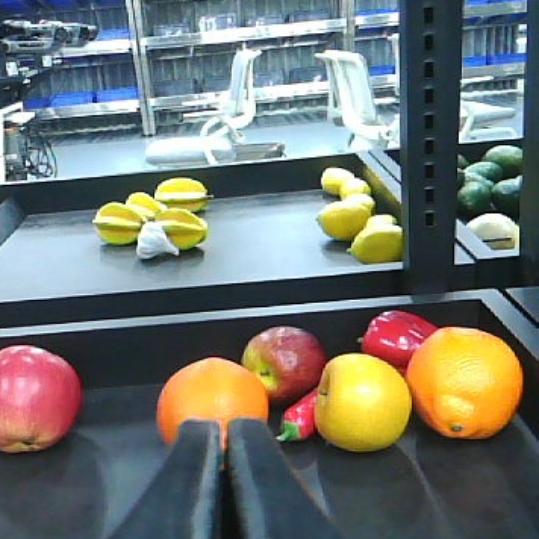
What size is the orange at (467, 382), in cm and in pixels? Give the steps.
Real size ≈ 9.3 cm
Edges: (406, 376), (521, 389)
Size in pixels = sqrt((521 - 406)^2 + (389 - 376)^2) = 116 px
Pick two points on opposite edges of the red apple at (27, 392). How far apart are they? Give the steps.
Real size ≈ 9.3 cm
Edges: (27, 345), (27, 450)
Size in pixels = 450 - 345 = 105 px
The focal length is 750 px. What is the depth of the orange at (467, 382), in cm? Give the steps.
Depth = focal length * real size / size in pixels = 750 * 9.3 / 116 = 60.1 cm
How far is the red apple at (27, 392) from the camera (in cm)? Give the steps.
Depth = focal length * real size / size in pixels = 750 * 9.3 / 105 = 66.4 cm
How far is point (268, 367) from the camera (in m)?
0.69
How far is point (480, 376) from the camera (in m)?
0.61
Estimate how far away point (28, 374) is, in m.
0.66
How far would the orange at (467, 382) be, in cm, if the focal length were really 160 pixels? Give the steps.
Depth = focal length * real size / size in pixels = 160 * 9.3 / 116 = 12.8 cm
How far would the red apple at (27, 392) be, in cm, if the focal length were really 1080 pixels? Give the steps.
Depth = focal length * real size / size in pixels = 1080 * 9.3 / 105 = 95.7 cm
